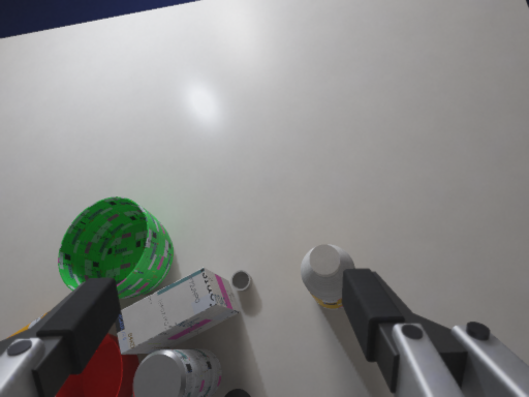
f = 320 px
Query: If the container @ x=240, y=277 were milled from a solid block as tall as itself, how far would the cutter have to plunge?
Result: Roughly 1.4 centimetres.
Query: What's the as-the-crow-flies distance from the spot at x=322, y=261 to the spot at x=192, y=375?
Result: Roughly 21.1 centimetres.
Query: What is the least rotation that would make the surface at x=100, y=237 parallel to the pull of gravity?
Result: Roughly 9°.
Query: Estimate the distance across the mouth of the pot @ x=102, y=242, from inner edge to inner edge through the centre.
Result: Roughly 14.9 centimetres.
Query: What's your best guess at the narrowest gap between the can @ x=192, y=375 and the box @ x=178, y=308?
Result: Roughly 1.9 centimetres.
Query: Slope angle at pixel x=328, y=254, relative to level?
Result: Roughly 0°.
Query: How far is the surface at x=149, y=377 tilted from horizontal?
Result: Roughly 0°.
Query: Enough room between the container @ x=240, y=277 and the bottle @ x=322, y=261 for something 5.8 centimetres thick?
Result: Yep.
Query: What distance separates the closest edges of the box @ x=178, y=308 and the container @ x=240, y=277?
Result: Roughly 0.6 centimetres.
